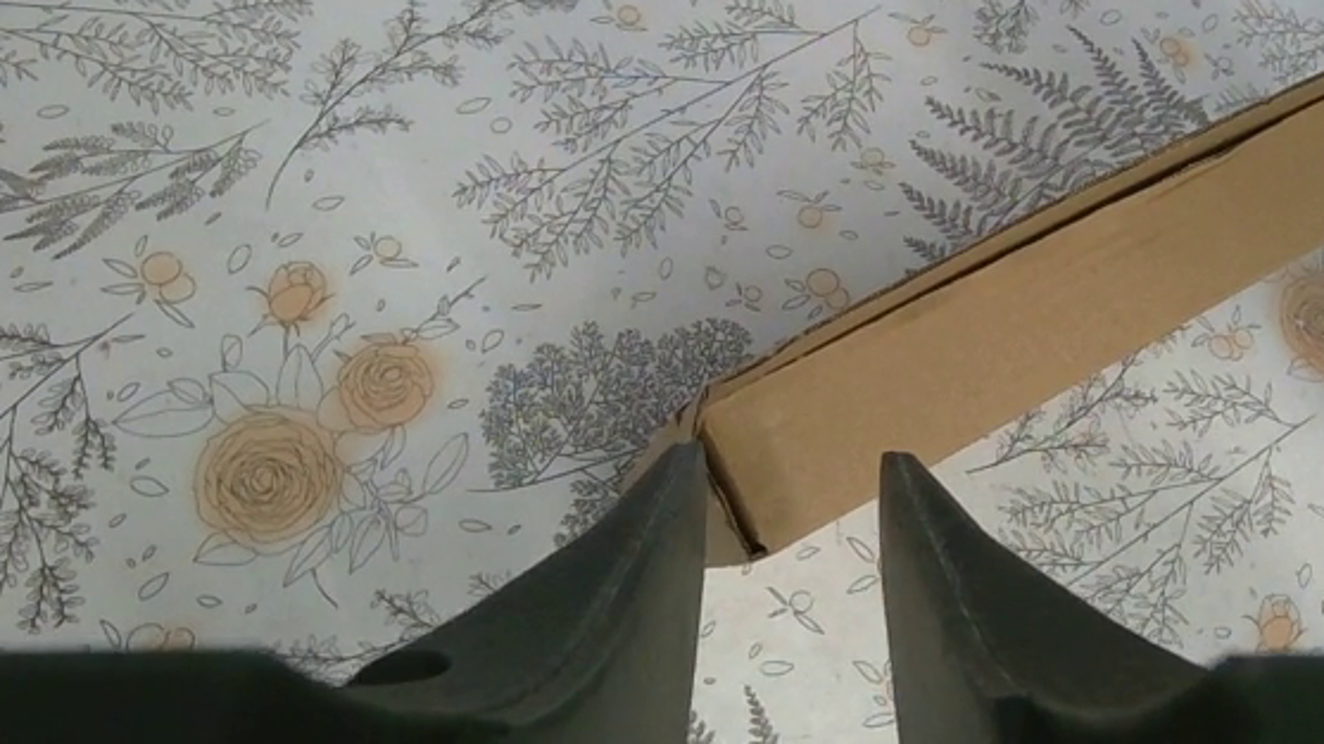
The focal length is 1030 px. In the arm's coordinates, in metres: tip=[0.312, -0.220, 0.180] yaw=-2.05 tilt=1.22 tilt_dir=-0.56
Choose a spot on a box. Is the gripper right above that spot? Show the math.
Box: at (1063, 293)
Spot straight below the gripper: (754, 514)
Offset right in the picture ~ 0.061 m
Offset up in the picture ~ 0.047 m
Picture right, in the arm's axes = (cos(yaw), sin(yaw)) = (cos(-2.05), sin(-2.05)) = (-0.461, -0.887)
Picture up, in the arm's axes = (-sin(yaw), cos(yaw)) = (0.887, -0.461)
Move = offset right * picture right + offset up * picture up = 0.061 * (-0.461, -0.887) + 0.047 * (0.887, -0.461) = (0.014, -0.076) m
Target = tip + move = (0.312, -0.220) + (0.014, -0.076) = (0.326, -0.296) m
Distance to move = sqrt(0.014**2 + (-0.076)**2) = 0.077 m
Lined up (within 0.02 m)? 0.077 >= 0.02, so no
